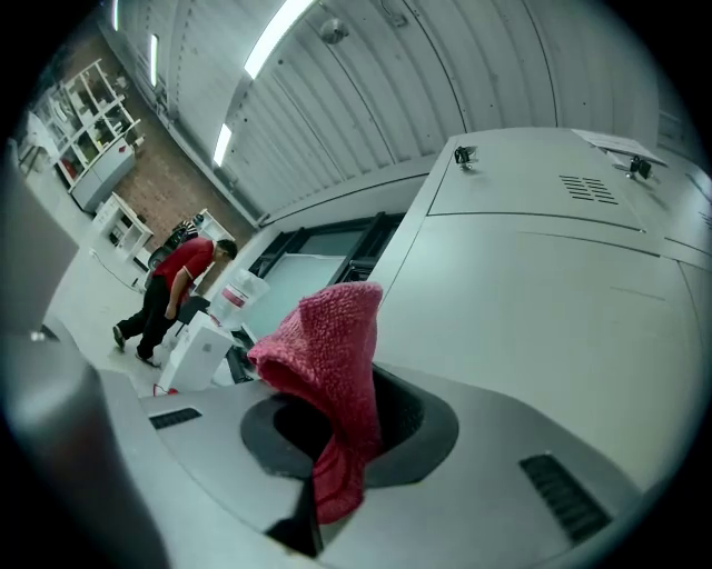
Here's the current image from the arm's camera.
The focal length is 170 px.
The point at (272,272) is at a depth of 8.3 ft.
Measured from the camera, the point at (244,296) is 3.6 ft away.
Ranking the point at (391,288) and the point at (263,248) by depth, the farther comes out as the point at (263,248).
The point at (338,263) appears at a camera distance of 5.5 ft.
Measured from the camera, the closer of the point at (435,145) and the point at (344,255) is the point at (435,145).
